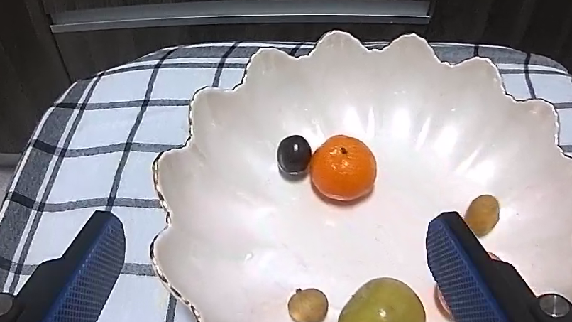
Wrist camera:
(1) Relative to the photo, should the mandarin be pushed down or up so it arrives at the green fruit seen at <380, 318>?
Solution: Down.
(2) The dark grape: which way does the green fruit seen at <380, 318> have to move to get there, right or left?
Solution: Left.
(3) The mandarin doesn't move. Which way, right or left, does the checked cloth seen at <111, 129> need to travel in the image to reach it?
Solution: Right.
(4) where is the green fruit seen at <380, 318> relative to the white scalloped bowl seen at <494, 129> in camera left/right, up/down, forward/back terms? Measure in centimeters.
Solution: Left 11.5 cm, down 9.0 cm, back 10.8 cm.
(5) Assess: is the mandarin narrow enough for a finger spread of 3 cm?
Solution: No.
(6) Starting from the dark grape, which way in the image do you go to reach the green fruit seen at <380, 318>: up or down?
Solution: Down.
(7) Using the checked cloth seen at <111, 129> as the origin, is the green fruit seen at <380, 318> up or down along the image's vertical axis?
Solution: Down.
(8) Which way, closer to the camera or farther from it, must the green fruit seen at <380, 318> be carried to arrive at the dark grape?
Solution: Farther.
